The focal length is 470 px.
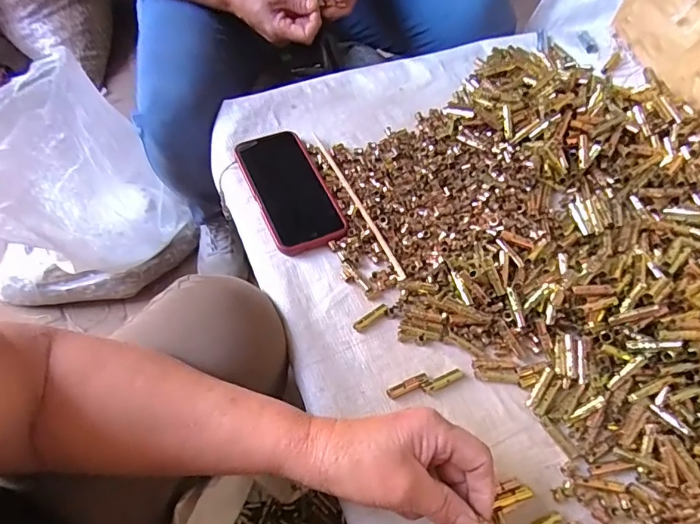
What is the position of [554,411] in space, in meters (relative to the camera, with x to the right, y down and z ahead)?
(0.178, 0.132, 0.419)

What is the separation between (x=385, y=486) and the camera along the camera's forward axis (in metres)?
0.293

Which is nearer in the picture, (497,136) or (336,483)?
(336,483)

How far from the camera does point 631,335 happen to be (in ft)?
1.400

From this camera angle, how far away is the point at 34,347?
30.8 centimetres

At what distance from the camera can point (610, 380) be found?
0.427 m

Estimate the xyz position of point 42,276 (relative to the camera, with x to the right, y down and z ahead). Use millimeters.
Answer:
(-548, 26, 809)

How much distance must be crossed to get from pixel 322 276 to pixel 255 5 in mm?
365

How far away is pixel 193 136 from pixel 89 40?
0.693 m

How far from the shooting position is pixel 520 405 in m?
0.426

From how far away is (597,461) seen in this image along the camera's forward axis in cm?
40.2

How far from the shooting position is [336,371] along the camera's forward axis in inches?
16.83

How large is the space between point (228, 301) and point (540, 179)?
0.370 meters

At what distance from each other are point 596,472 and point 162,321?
39.0 cm

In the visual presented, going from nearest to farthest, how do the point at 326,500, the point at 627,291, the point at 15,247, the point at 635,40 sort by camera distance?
the point at 627,291, the point at 635,40, the point at 326,500, the point at 15,247

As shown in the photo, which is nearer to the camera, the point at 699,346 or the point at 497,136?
the point at 699,346

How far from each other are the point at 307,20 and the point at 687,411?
0.586 m

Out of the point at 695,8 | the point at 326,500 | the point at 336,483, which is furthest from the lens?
the point at 326,500

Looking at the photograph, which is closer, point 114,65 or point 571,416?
point 571,416

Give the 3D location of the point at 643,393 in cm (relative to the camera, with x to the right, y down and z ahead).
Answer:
(25.6, 11.5, 42.2)

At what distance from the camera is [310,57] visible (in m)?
0.783

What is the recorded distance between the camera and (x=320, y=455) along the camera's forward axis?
304 mm

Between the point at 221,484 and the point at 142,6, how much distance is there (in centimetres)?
61.7
